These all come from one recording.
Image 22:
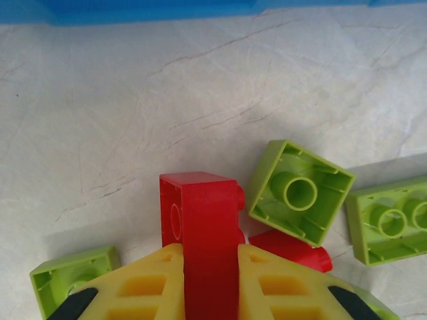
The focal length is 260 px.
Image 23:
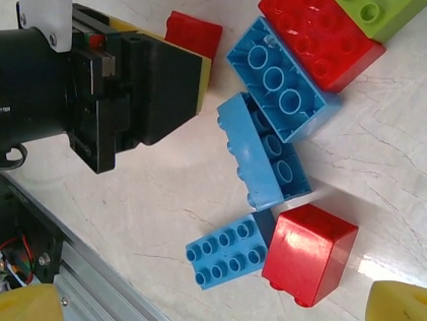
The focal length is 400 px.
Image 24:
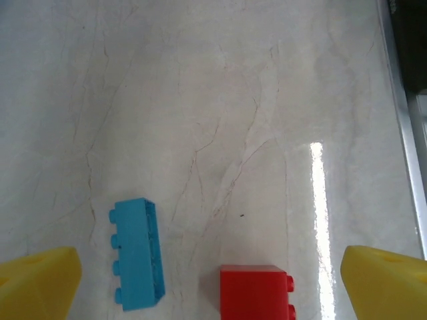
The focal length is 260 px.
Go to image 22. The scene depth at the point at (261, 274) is 2.7 inches.
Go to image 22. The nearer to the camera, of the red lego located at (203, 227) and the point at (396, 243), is the red lego located at (203, 227).
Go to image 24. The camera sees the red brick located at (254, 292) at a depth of 5.9 inches.
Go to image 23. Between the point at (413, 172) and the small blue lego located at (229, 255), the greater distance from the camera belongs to the small blue lego located at (229, 255).
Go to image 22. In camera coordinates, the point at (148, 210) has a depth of 4.6 inches.
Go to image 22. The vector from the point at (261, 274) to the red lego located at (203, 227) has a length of 0.8 inches.
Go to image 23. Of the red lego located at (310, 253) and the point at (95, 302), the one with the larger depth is the point at (95, 302).
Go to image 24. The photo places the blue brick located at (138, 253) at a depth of 6.1 inches.
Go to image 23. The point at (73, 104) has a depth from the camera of 7.7 inches.
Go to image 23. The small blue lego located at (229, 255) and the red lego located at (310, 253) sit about 2.5 inches from each other.
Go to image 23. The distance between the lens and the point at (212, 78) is 10.6 inches.
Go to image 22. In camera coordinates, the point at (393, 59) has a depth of 4.8 inches.
